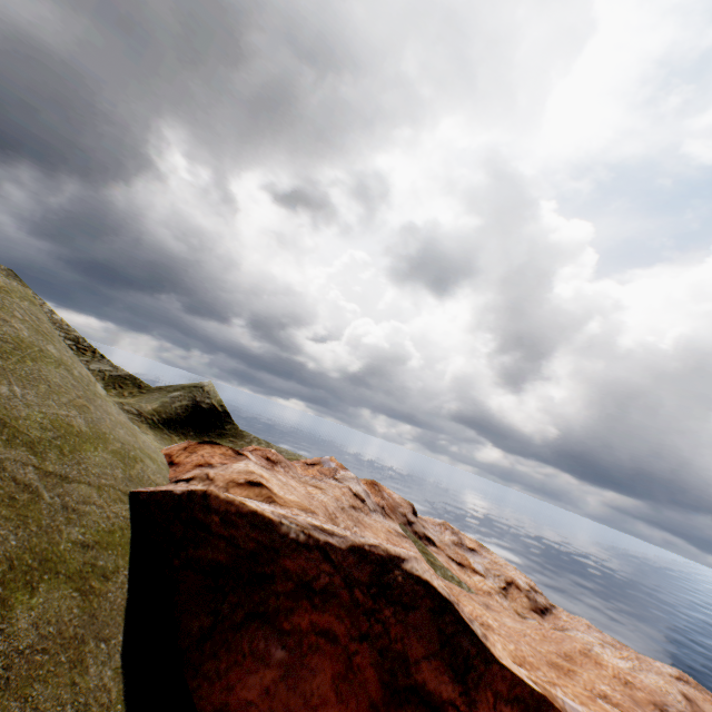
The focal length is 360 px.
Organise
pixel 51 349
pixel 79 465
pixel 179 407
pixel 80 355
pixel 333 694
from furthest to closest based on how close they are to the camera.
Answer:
pixel 80 355 > pixel 179 407 > pixel 51 349 > pixel 79 465 > pixel 333 694

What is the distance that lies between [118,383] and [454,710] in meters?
35.5

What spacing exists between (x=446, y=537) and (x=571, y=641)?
36.7ft

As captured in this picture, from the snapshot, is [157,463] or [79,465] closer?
[79,465]

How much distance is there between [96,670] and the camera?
7.96m

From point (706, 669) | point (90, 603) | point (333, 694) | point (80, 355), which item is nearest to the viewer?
point (90, 603)

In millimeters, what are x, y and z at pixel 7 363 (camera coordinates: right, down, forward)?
(-10547, 219, 10766)

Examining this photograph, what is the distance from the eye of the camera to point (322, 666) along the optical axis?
33.5 ft

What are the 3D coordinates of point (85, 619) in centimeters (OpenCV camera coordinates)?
(-636, 617, 835)

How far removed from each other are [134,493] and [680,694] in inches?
1386

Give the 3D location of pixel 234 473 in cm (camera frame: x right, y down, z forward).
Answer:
(-513, 494, 1499)

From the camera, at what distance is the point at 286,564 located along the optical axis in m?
11.5

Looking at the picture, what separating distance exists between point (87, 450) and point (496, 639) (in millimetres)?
16665

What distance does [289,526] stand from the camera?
12.2 metres

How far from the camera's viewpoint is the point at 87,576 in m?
8.94

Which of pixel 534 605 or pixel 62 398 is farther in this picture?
pixel 534 605

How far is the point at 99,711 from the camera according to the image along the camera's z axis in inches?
299

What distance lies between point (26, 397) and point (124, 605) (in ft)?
21.5

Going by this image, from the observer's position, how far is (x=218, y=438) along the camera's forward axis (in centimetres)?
3011

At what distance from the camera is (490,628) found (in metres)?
15.0

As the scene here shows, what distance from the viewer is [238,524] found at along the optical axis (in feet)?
38.2

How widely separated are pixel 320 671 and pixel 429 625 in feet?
11.7

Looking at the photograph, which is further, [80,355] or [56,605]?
[80,355]
